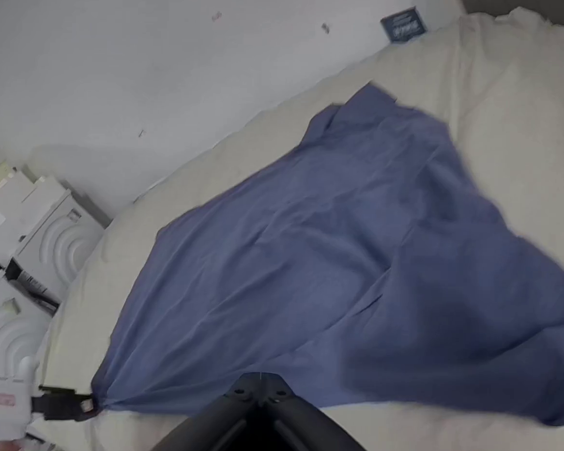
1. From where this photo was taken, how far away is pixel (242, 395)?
Somewhere near 3.1 in.
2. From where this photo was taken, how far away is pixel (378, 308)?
Somewhere near 8.5 in.
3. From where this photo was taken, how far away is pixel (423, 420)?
Somewhere near 5.8 in.
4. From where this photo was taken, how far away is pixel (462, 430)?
Somewhere near 5.0 in.
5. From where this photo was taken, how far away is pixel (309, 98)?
Somewhere near 32.8 in.
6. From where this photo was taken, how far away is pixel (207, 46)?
Somewhere near 38.9 in.
